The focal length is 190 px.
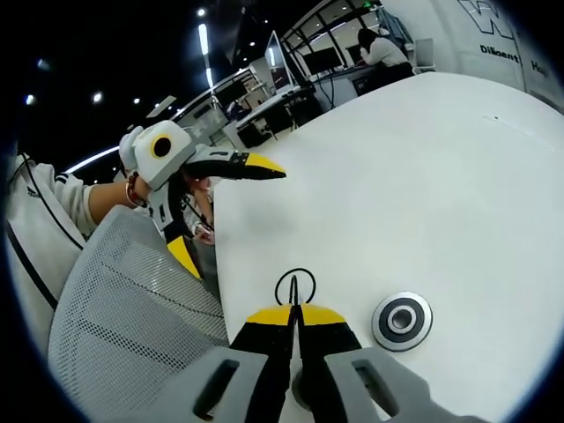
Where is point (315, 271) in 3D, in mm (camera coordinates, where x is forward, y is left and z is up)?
(174, -25, -53)

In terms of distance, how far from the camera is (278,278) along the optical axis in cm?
19.0

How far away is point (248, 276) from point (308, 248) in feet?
0.266

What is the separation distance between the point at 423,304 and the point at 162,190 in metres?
0.276

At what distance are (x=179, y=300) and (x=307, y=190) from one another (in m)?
0.232

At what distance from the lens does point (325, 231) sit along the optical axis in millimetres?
204

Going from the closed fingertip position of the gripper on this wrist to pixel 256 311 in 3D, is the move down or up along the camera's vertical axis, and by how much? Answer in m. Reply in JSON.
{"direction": "down", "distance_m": 0.035}

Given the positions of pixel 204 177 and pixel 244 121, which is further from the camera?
pixel 244 121

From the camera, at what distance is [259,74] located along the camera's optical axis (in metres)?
3.687

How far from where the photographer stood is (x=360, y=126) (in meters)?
0.354

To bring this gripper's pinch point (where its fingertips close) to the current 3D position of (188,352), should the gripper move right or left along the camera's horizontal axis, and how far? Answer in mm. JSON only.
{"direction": "left", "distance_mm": 111}

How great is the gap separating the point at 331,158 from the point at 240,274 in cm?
23.9

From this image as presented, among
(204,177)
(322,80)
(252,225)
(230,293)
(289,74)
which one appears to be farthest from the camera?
(322,80)

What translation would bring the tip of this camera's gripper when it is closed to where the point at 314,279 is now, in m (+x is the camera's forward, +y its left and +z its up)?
(0.042, -0.019, 0.003)

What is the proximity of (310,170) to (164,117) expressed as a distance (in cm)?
566.4

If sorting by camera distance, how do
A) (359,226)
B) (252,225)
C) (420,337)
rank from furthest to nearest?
(252,225) → (359,226) → (420,337)

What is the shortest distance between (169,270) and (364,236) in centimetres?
24.0

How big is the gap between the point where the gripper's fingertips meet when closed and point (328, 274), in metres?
0.051

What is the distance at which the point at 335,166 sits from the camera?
0.284 meters

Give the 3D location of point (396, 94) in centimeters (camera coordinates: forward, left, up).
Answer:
(42.4, -33.6, 38.5)

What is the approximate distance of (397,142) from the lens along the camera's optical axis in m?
0.252

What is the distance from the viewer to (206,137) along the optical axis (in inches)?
168.67

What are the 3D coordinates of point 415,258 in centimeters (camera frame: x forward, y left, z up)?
(13.0, -10.7, -3.5)

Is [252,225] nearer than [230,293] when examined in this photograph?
No

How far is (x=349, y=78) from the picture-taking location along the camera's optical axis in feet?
4.921

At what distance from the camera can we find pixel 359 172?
0.246m

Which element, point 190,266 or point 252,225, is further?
point 252,225
